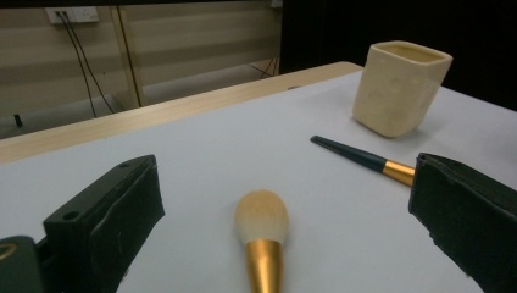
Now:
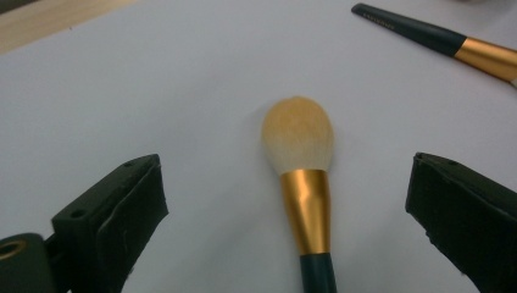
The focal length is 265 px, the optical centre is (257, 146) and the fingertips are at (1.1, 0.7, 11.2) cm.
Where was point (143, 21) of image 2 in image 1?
[158, 137]
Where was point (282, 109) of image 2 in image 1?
[250, 196]
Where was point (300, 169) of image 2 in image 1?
[260, 238]
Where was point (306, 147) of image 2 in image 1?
[265, 222]
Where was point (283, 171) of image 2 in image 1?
[247, 241]
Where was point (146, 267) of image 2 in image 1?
out of view
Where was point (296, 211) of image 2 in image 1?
[255, 271]
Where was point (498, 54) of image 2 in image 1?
[409, 171]
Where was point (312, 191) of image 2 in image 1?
[269, 256]
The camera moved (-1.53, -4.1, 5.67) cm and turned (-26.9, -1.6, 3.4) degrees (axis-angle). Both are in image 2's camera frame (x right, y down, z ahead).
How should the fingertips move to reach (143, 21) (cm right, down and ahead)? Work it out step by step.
In image 1: (158, 137)
Lens distortion: small
Corrected for the turn = (158, 137) rotated by (26.9, 1.6, -3.4) degrees = (149, 8)
Disparity in y = 8 - 21 = -13 px
Pixels from centre = 8 - 146 = -138 px
Depth = (focal length * move down - pixels from centre * move ahead) / disparity = (265 * (-4.1) - (-138) * 5.67) / (-13) = (-1086.5 - (-782.46)) / (-13) = -304.04 / (-13) = 23.4 cm
Right of the camera ≈ -10.2 cm
Down from the camera ≈ -11.2 cm
From the fingertips = (right, down, depth) - fingertips = (-10.2, -11.2, 23.4) - (1.1, 0.7, 11.2) = (-11.3, -11.9, 12.2) cm
Would closing now pinch that exact spot? no
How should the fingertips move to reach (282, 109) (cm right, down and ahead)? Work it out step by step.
In image 1: (250, 196)
Lens distortion: small
Corrected for the turn = (250, 196) rotated by (26.9, 1.6, -3.4) degrees = (257, 69)
Disparity in y = 69 - 109 = -40 px
Pixels from centre = 69 - 146 = -77 px
Depth = (focal length * move down - pixels from centre * move ahead) / disparity = (265 * (-4.1) - (-77) * 5.67) / (-40) = (-1086.5 - (-436.59)) / (-40) = -649.91 / (-40) = 16.2 cm
Right of the camera = (x - centre x) * depth / focal length = (282 - 257) * 16.2 / 265 = 1.5 cm
Down from the camera = (y - centre y) * depth / focal length = (109 - 146) * 16.2 / 265 = -2.3 cm
From the fingertips = (right, down, depth) - fingertips = (1.5, -2.3, 16.2) - (1.1, 0.7, 11.2) = (0.4, -3.0, 5.0) cm
Would closing now pinch that exact spot? no
